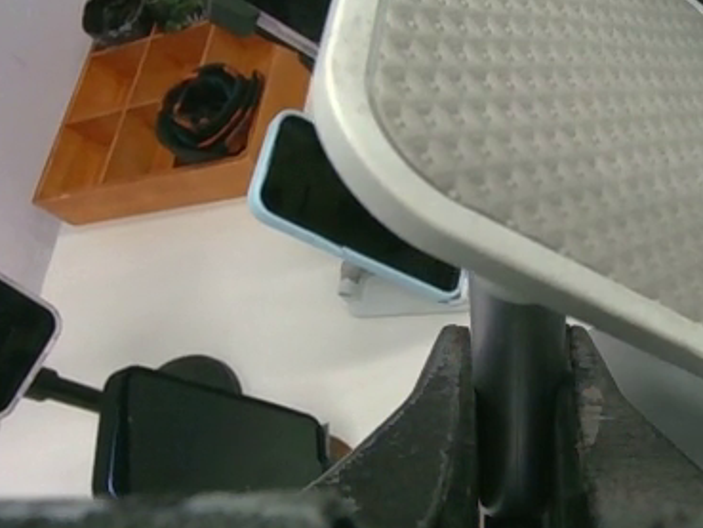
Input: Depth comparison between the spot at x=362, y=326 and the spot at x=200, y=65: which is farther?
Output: The spot at x=200, y=65
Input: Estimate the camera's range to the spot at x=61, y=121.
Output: 34.9 inches
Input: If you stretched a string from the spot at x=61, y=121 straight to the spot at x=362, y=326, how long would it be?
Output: 17.2 inches
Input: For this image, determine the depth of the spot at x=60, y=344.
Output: 31.8 inches
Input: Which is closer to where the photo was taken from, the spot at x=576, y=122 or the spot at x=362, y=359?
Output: The spot at x=576, y=122
